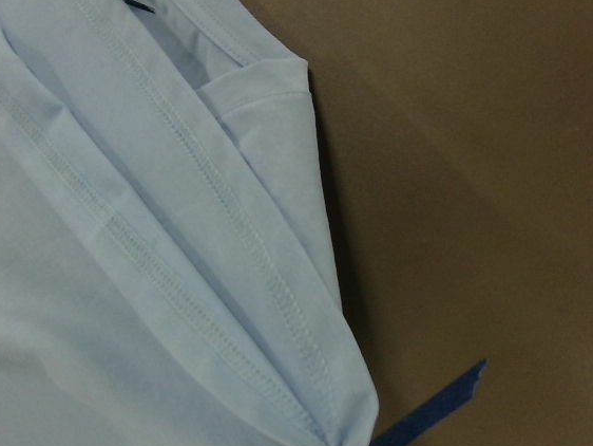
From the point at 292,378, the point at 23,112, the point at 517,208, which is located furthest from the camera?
the point at 23,112

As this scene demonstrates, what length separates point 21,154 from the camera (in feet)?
0.82

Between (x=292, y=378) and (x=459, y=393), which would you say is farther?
(x=459, y=393)

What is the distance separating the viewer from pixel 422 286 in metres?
0.21

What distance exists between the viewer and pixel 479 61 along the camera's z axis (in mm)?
208

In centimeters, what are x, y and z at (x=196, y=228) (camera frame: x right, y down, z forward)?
(-4.4, 0.3, 21.7)

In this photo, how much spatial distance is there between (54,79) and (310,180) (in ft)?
0.48

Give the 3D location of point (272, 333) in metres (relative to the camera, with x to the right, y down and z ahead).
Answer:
(-0.009, 0.043, 0.192)

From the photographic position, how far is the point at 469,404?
0.21m

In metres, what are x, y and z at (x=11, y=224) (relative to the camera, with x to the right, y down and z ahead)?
(-0.150, 0.001, 0.255)

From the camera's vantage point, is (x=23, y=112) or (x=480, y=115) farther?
(x=23, y=112)

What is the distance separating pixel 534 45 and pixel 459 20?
0.107ft

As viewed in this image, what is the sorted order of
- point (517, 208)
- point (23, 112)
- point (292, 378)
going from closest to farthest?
point (292, 378) < point (517, 208) < point (23, 112)

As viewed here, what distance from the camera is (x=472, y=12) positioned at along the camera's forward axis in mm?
208

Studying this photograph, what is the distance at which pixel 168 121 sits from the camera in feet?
0.77

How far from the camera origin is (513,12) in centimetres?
20.4

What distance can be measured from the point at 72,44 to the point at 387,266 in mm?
193

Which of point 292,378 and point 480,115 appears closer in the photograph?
point 292,378

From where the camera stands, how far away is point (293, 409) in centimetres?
18.2

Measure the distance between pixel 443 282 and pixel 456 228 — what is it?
0.079 feet

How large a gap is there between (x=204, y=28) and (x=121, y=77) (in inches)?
1.91

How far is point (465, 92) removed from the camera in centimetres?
20.9

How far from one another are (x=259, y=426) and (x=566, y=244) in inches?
5.66
